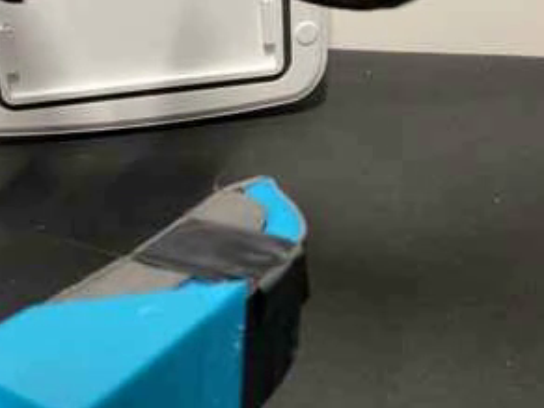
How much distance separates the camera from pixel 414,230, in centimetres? In this image, the depth of pixel 414,230 is roughly 47.2 centimetres.
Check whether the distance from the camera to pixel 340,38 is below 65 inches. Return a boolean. true
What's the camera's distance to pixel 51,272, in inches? Pixel 51,272 appears at a camera distance of 17.2 inches.
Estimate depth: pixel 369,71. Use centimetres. Looking through the camera, pixel 369,71 is about 69.0 centimetres away.
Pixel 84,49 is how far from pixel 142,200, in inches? Pixel 142,200 and pixel 84,49 sit about 5.3 inches from each other.
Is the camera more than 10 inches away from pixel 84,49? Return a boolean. true
